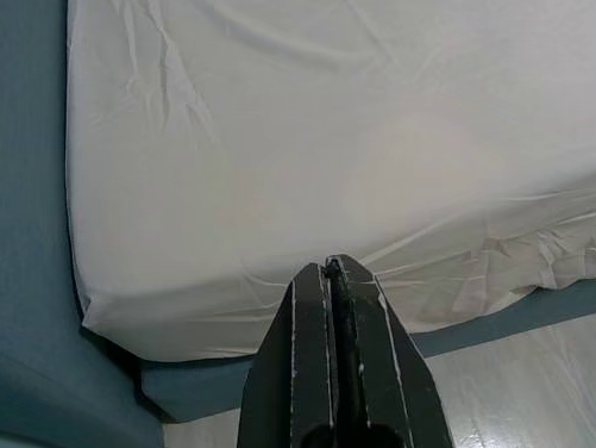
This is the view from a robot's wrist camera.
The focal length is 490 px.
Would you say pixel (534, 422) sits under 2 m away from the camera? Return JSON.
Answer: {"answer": true}
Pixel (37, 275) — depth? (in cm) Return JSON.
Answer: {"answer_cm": 44.6}
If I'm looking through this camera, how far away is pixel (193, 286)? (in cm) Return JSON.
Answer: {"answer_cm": 47.6}
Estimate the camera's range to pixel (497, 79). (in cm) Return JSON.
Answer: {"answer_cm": 55.8}
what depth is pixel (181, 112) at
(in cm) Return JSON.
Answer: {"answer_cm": 60.3}
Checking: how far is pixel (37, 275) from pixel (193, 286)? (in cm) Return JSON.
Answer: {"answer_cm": 14.4}
